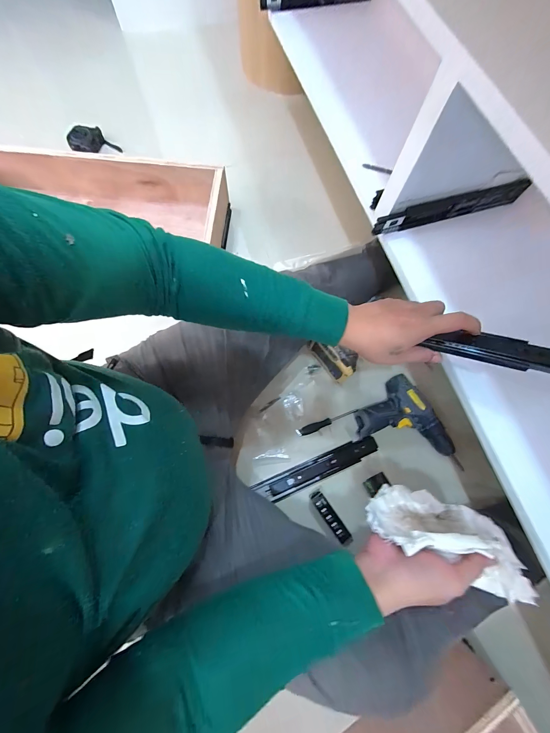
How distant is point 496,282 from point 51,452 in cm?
72.6

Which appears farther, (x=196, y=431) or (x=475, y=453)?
(x=475, y=453)

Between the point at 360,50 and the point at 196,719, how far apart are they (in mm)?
1235

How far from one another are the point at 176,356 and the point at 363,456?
427mm

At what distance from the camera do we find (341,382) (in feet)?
2.116

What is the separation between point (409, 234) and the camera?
512mm

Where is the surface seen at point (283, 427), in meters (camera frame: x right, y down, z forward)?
(0.018, 0.135, 0.615)

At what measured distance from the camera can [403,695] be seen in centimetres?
31.8

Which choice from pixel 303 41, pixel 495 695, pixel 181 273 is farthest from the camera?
pixel 303 41

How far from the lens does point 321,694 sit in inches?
13.17

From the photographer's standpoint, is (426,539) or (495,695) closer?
(426,539)

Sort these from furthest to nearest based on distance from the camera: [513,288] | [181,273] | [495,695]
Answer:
[513,288]
[495,695]
[181,273]

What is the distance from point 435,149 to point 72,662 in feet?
2.165

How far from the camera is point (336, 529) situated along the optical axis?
1.689ft

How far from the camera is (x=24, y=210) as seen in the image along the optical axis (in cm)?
19.3

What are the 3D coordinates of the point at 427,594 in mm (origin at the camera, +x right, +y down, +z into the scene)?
(163, 243, 297)

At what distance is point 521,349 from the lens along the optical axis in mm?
339

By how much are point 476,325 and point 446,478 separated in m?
0.372

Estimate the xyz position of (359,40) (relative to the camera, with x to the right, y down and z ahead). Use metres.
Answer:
(0.210, -0.814, 0.696)

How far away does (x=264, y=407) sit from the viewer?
2.046 ft

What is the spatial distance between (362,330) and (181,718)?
0.402 metres

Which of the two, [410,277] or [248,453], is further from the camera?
[248,453]

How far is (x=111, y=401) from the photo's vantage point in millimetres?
281
